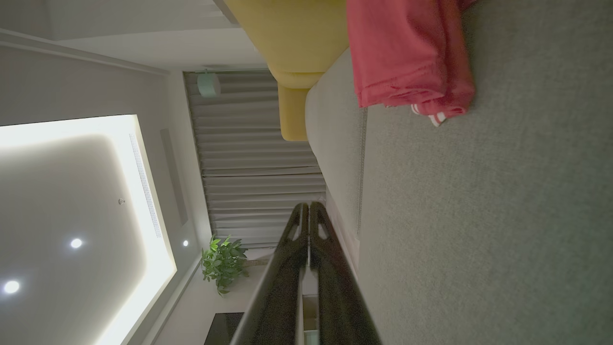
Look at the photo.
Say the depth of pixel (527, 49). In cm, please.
11 centimetres
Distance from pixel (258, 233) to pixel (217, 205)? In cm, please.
86 centimetres
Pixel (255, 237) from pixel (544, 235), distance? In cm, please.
437 centimetres
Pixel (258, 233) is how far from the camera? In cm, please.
425 centimetres
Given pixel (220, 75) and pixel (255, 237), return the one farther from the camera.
pixel (255, 237)
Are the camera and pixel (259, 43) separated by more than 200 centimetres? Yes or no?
no
